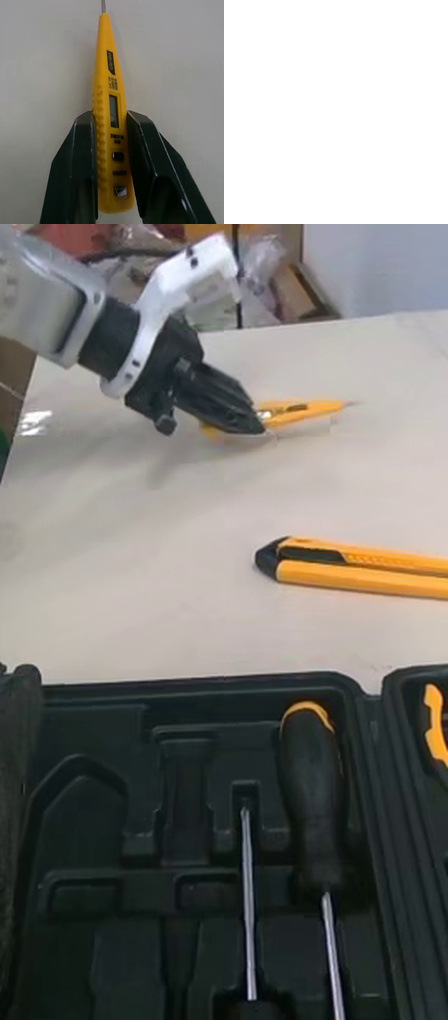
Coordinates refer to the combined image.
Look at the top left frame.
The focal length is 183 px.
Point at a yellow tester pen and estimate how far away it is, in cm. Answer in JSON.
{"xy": [108, 140], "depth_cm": 8.0}
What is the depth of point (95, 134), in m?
0.082
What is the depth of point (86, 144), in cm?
6.4
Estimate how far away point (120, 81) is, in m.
0.099
